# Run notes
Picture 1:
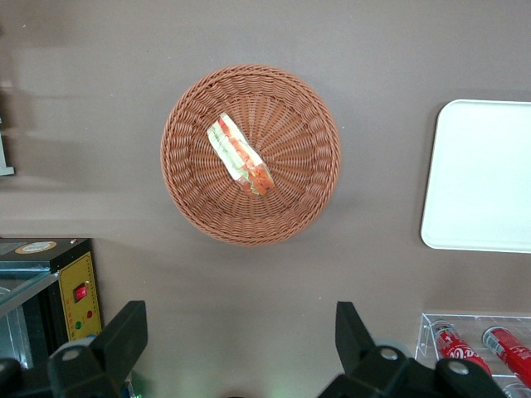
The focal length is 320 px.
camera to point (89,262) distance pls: ~24.2 in.
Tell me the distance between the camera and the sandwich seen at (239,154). ~18.4 in.
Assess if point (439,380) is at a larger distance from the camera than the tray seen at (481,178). No.
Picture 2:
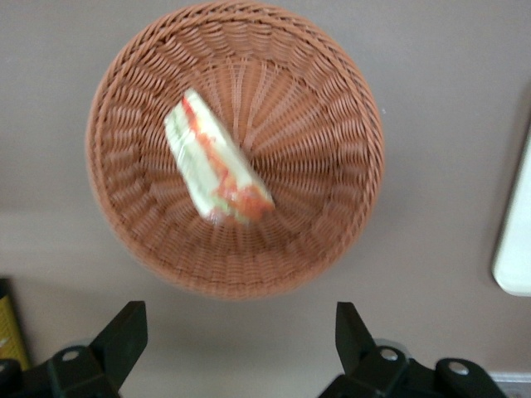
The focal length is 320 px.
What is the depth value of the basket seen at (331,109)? ~13.2 in.
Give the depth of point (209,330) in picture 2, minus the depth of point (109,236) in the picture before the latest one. -7.0 in.
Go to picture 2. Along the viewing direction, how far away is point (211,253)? ~15.1 in.
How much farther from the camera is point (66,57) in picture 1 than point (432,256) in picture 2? 6.1 in.
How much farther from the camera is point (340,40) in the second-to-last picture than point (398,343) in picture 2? 3.7 in.
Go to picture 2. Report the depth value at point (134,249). ~13.5 in.
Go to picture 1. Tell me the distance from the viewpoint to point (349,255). ~24.1 in.
